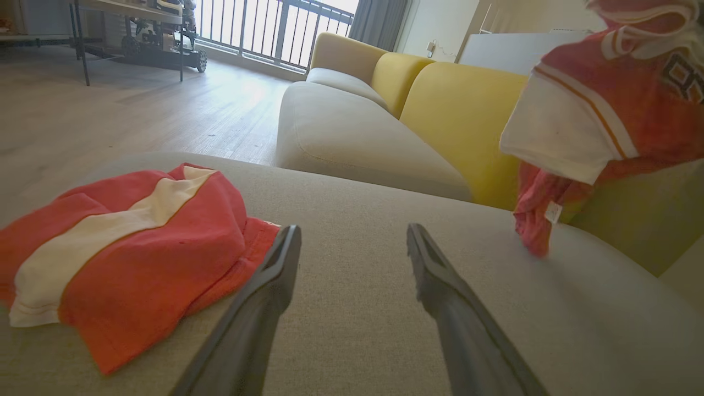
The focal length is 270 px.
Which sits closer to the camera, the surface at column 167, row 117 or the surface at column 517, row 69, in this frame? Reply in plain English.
The nearer one is the surface at column 517, row 69.

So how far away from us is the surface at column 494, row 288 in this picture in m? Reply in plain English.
Looks like 0.32 m.

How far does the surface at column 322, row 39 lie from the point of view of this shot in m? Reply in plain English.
I'd estimate 2.37 m.

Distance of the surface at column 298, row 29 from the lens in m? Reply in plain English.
About 3.02 m from the camera.

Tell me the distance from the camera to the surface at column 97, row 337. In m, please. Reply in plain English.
Maybe 0.16 m.

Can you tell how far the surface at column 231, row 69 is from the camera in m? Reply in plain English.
That's 2.71 m.

